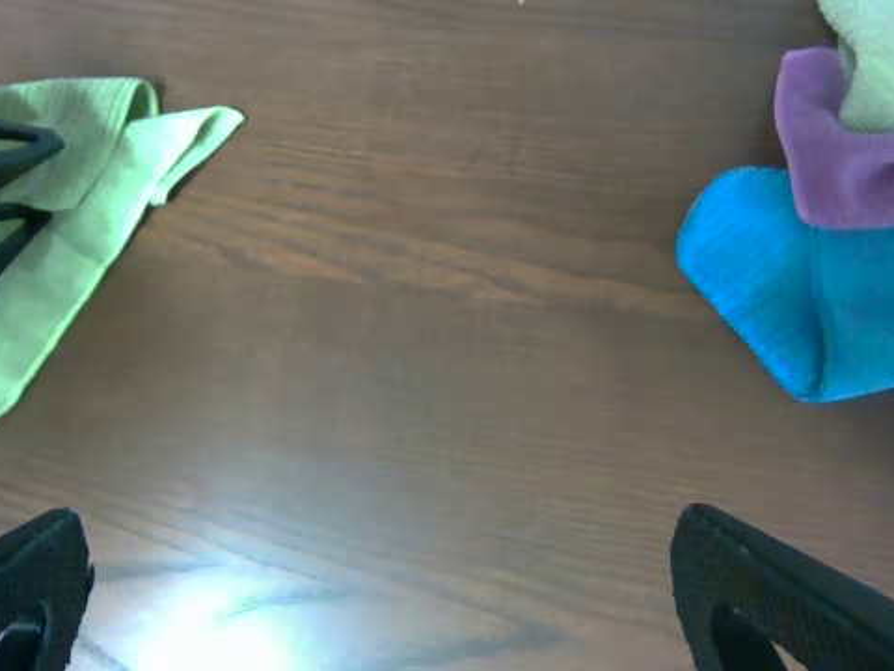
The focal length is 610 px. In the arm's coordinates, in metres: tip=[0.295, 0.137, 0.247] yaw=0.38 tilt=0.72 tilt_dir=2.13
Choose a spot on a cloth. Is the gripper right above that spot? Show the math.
Cloth: pixel (58, 205)
Where the gripper would land: (440, 521)
Gap right in the picture ≈ -0.251 m
Gap up in the picture ≈ 0.200 m
Picture right, in the arm's axes = (cos(yaw), sin(yaw)) = (cos(0.38), sin(0.38)) = (0.929, 0.371)
Picture up, in the arm's axes = (-sin(yaw), cos(yaw)) = (-0.371, 0.929)
Move = gap right × picture right + gap up × picture up = -0.251 × (0.929, 0.371) + 0.200 × (-0.371, 0.929) = (-0.307, 0.093) m
New position = tip + move = (0.295, 0.137) + (-0.307, 0.093) = (-0.012, 0.230) m
Length of the move = √((-0.307)² + 0.093²) = 0.321 m
Lined up (within 0.02 m)? 0.321 ≥ 0.02, so no
